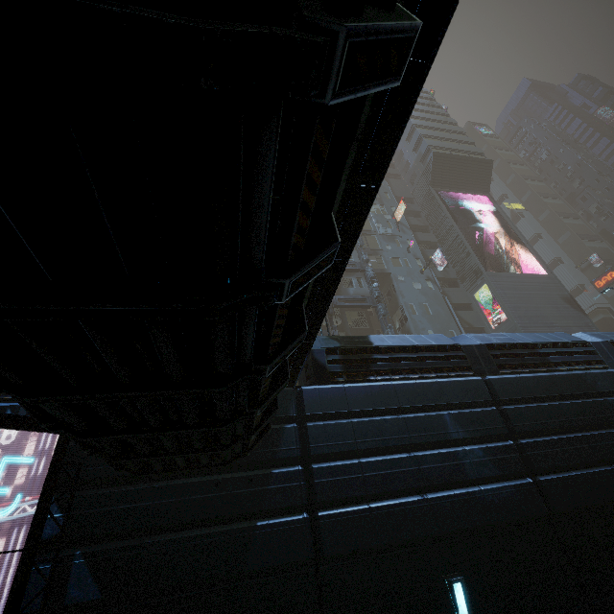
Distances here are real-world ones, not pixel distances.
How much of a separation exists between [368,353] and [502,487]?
15.5 feet

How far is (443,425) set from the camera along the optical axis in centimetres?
836

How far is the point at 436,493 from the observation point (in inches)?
289

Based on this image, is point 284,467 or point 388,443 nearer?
point 284,467

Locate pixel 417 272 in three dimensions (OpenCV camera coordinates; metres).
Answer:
(11.36, -3.49, 31.48)

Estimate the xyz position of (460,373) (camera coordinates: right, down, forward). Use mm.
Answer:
(5000, 2179, 10031)

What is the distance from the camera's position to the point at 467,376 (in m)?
10.0

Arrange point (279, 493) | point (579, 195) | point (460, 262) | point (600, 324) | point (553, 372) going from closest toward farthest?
1. point (279, 493)
2. point (553, 372)
3. point (460, 262)
4. point (600, 324)
5. point (579, 195)

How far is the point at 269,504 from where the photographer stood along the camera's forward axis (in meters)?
6.51

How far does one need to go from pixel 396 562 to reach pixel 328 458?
2.42m

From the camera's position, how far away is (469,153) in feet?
137

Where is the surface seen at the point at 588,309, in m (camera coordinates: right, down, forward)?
(43.05, 0.37, 46.94)

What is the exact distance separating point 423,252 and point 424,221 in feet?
21.7

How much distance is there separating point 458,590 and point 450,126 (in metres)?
55.0

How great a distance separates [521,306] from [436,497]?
28.4m

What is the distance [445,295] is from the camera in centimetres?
3247

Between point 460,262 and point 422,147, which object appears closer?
point 460,262

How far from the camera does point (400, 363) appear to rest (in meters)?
9.83

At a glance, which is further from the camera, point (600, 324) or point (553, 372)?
point (600, 324)

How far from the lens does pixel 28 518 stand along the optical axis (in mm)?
5648

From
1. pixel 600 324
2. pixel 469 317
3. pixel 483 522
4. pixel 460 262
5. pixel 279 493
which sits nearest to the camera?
pixel 279 493

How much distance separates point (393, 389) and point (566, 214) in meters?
67.7

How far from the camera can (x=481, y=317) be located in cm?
3150
